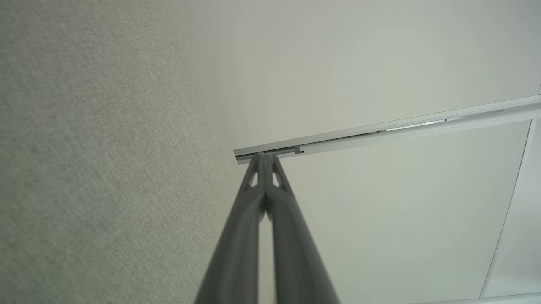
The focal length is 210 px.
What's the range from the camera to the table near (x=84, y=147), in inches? ~5.6 in
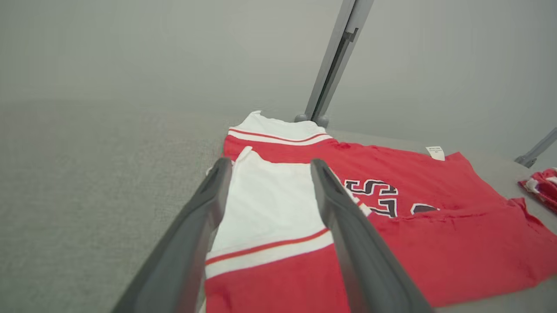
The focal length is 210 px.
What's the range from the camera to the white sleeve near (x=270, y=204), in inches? ~8.0 in
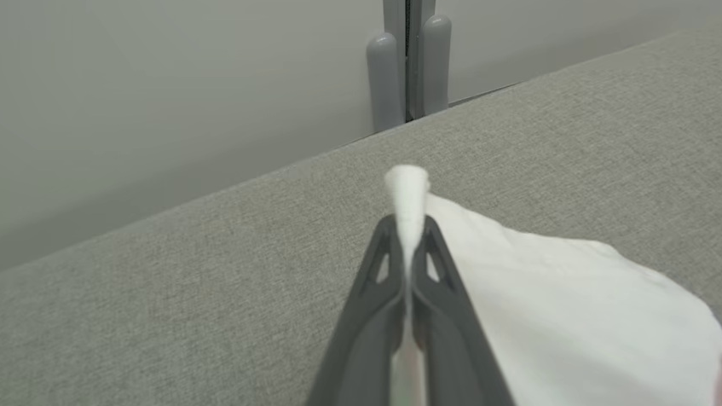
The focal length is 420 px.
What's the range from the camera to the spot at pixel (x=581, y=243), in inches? ~7.1 in
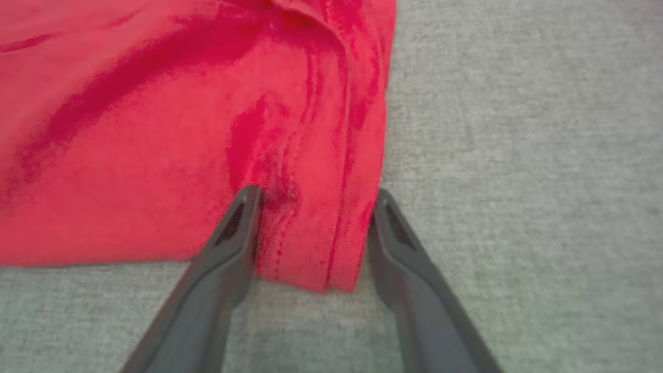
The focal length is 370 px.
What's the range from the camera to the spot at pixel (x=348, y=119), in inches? ~4.2 in
